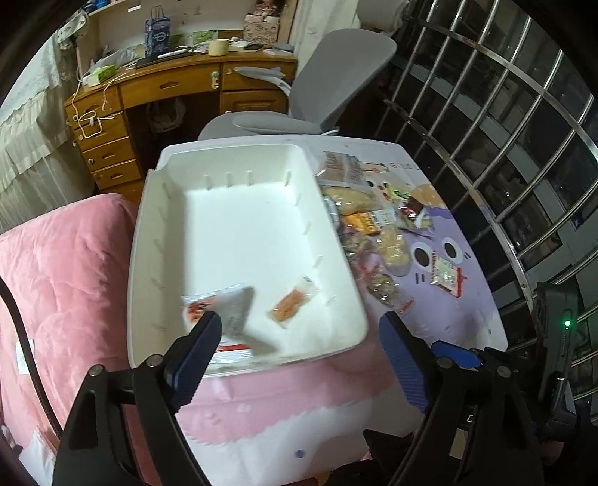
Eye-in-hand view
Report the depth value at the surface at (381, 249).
Somewhere near 35.1 cm.

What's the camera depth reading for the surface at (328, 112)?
Approximately 59.9 cm.

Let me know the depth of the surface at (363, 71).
About 47.2 cm.

